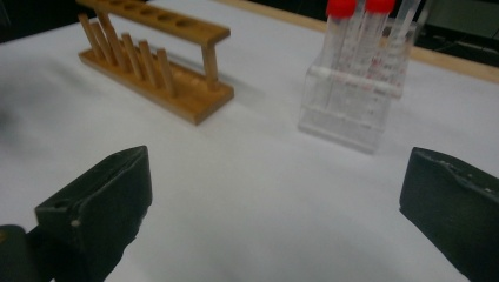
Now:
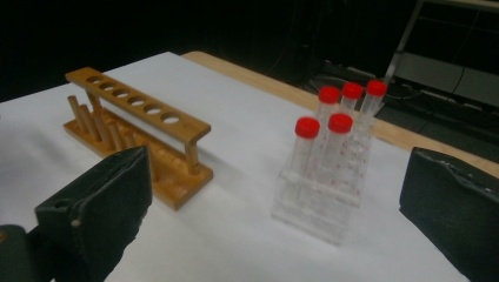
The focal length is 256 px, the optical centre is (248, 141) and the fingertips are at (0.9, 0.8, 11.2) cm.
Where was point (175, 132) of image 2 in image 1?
[191, 34]
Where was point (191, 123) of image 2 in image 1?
[208, 28]
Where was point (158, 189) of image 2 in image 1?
[177, 104]
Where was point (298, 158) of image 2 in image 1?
[329, 48]
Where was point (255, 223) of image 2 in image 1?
[281, 136]
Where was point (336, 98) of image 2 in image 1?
out of view
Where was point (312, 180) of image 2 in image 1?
[346, 73]
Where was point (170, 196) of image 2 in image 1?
[189, 110]
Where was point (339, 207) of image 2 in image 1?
[376, 103]
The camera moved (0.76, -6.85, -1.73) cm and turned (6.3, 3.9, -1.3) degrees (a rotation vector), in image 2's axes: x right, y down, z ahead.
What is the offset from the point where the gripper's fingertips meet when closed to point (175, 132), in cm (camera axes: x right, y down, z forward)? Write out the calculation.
Same point in image 1: (191, 34)
Lens distortion: small
With the camera's turn undone = (191, 34) rotated by (-6.3, -3.9, 1.3) degrees = (177, 63)
Disparity in y = 63 − 132 = -69 px
Pixels from centre = 63 − 141 = -78 px
Depth = (focal length × move down − pixels from centre × move ahead) ÷ disparity = (256 × (-6.85) − (-78) × (-1.73)) ÷ (-69) = (-1753.6 − 134.94) ÷ (-69) = -1888.54 ÷ (-69) = 27.4 cm
Right of the camera = (x − centre x) × depth ÷ focal length = (175 − 248) × 27.4 ÷ 256 = -7.8 cm
Down from the camera = (y − centre y) × depth ÷ focal length = (132 − 141) × 27.4 ÷ 256 = -1.0 cm
From the fingertips = (right, down, depth) − fingertips = (-7.8, -1.0, 27.4) − (0.9, 0.8, 11.2) = (-8.7, -1.8, 16.2) cm
Between the fingers? no
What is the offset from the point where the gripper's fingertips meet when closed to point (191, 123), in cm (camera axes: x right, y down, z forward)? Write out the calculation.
Same point in image 1: (208, 28)
Lens distortion: small
With the camera's turn undone = (208, 28) rotated by (-6.3, -3.9, 1.3) degrees = (194, 58)
Disparity in y = 58 − 123 = -65 px
Pixels from centre = 58 − 141 = -83 px
Depth = (focal length × move down − pixels from centre × move ahead) ÷ disparity = (256 × (-6.85) − (-83) × (-1.73)) ÷ (-65) = (-1753.6 − 143.59) ÷ (-65) = -1897.19 ÷ (-65) = 29.2 cm
Right of the camera = (x − centre x) × depth ÷ focal length = (191 − 248) × 29.2 ÷ 256 = -6.5 cm
Down from the camera = (y − centre y) × depth ÷ focal length = (123 − 141) × 29.2 ÷ 256 = -2.1 cm
From the fingertips = (right, down, depth) − fingertips = (-6.5, -2.1, 29.2) − (0.9, 0.8, 11.2) = (-7.4, -2.9, 18.0) cm
Between the fingers? no
